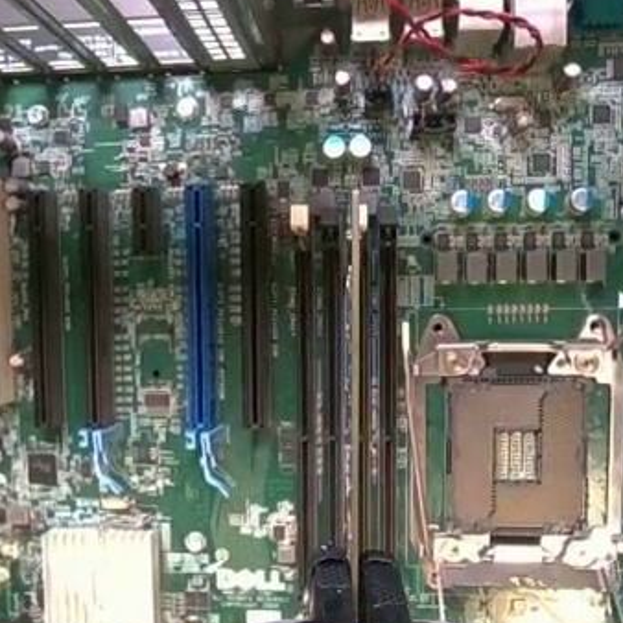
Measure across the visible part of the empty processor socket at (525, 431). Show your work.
Actual size ≈ 8.2 cm
Endpoints: (517, 342), (537, 564)
Apparent size = √((537 - 517)² + (564 - 342)²) = 223 px
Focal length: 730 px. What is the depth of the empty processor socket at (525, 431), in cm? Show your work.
Depth = focal length × actual size / apparent size = 730 × 8.2 / 223 = 26.8 cm
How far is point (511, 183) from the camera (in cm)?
26.2
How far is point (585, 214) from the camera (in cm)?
26.0
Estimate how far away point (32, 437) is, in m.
0.288
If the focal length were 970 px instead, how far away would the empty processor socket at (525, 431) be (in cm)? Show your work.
Depth = focal length × actual size / apparent size = 970 × 8.2 / 223 = 35.7 cm
